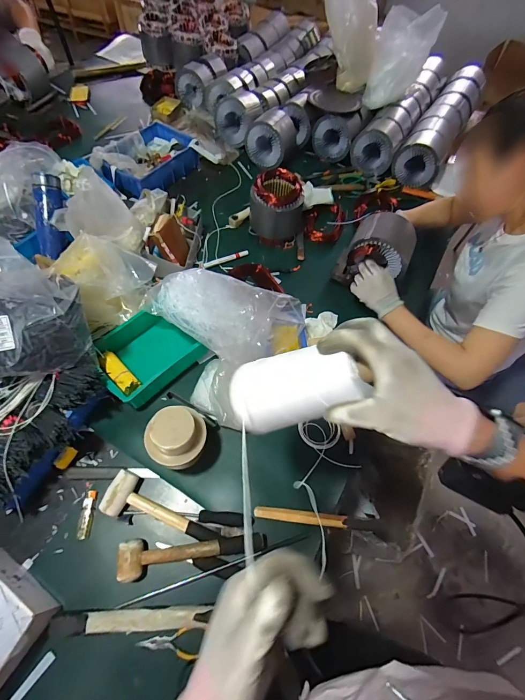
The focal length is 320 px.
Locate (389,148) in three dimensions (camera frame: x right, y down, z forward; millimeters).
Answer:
(453, -721, 1160)

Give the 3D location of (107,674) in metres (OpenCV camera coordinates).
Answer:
(-0.259, 0.541, 0.542)

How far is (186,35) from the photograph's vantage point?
150.0 cm

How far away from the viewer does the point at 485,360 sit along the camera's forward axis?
71.8cm

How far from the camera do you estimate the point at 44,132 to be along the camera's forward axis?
1.309 meters

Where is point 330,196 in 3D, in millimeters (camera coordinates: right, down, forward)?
(224, -502, 1065)

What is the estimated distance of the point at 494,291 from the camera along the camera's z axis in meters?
0.710

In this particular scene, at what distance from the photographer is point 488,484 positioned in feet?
1.059

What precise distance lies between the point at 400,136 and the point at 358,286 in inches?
30.52

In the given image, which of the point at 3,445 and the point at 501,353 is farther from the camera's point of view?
the point at 501,353

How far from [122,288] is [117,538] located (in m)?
0.519

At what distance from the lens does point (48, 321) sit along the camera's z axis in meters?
0.604

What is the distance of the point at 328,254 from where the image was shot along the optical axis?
101.1 cm

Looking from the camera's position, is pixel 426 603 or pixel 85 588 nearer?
pixel 85 588

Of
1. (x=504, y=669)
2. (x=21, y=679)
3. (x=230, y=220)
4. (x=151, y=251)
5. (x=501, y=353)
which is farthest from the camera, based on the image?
(x=504, y=669)

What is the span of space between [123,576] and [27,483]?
0.247 metres

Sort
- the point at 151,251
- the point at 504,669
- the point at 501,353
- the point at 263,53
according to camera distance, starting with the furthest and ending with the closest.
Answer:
the point at 263,53
the point at 504,669
the point at 151,251
the point at 501,353

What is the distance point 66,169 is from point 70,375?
2.614 ft

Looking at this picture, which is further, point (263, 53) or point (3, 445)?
point (263, 53)

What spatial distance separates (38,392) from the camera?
2.135 ft

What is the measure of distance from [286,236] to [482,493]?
87.1 centimetres

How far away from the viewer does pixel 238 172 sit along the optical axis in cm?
121.7

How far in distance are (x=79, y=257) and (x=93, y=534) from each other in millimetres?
567
